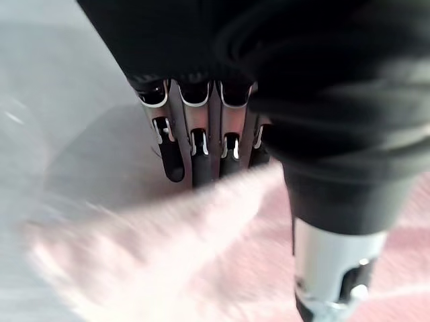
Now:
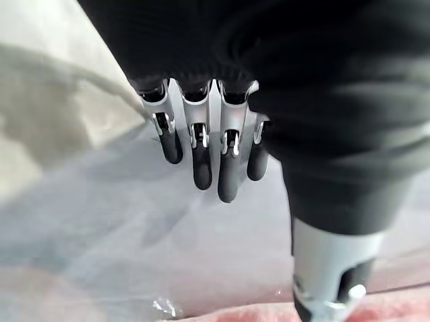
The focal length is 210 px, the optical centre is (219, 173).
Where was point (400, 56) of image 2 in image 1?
on the gripper
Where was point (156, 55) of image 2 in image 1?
on the gripper
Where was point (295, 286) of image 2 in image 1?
on the gripper
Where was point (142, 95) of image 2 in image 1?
on the gripper
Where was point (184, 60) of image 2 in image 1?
on the gripper
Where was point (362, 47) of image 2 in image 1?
on the gripper
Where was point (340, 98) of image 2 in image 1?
on the gripper
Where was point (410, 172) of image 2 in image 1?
on the gripper
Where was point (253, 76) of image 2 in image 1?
on the gripper
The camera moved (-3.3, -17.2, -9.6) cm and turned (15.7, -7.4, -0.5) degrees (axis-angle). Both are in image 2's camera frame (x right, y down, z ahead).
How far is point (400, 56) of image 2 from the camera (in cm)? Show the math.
In image 1: it moves with the camera, so can't triangulate
Depth ≈ 4.3 cm
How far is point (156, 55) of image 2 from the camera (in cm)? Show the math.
In image 1: it moves with the camera, so can't triangulate
Depth ≈ 7.4 cm
